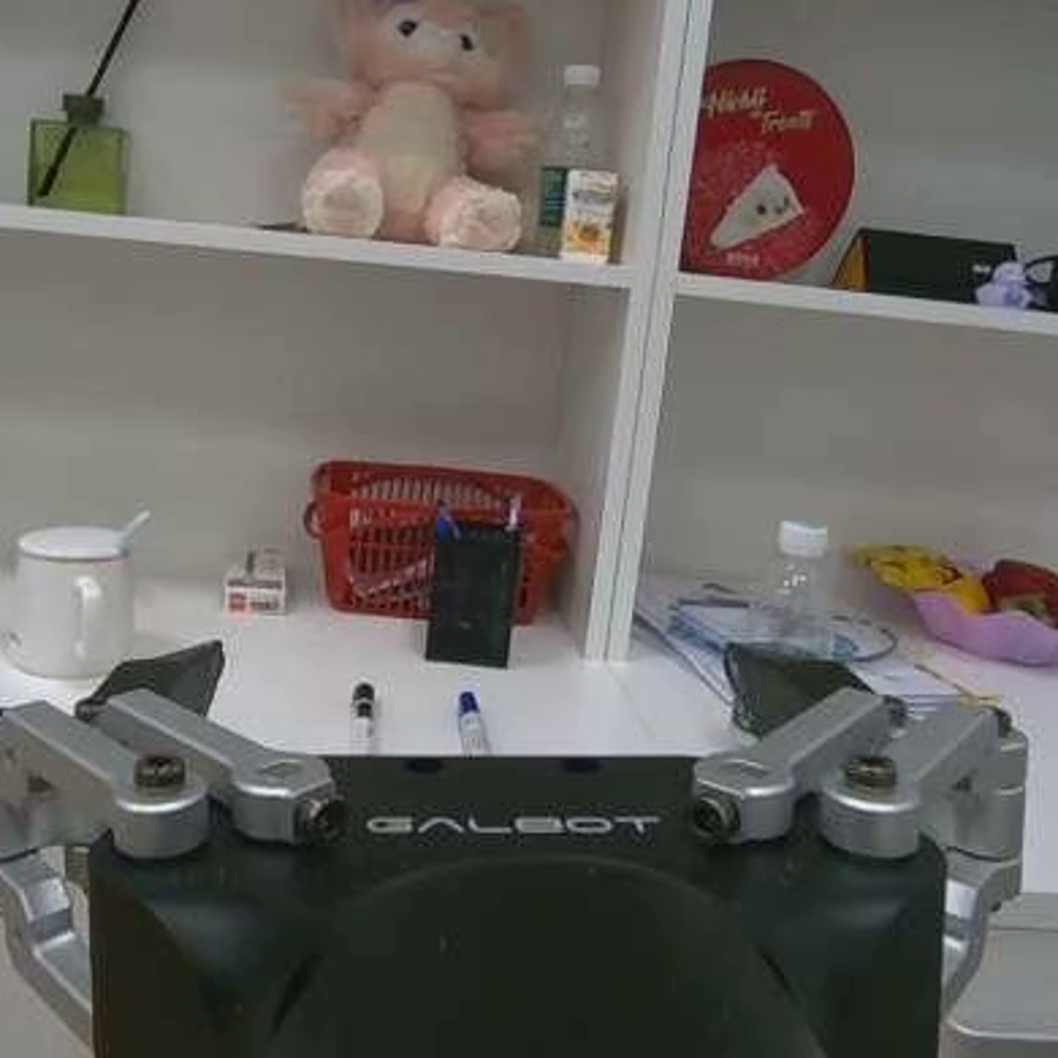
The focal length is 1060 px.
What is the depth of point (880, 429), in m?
1.177
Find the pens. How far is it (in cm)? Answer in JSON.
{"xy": [473, 722], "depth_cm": 77.1}
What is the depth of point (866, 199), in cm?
113.7
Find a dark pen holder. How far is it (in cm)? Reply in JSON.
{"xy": [473, 590], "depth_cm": 89.1}
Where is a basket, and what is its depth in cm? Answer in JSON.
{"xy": [383, 538], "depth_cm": 97.8}
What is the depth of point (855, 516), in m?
1.190
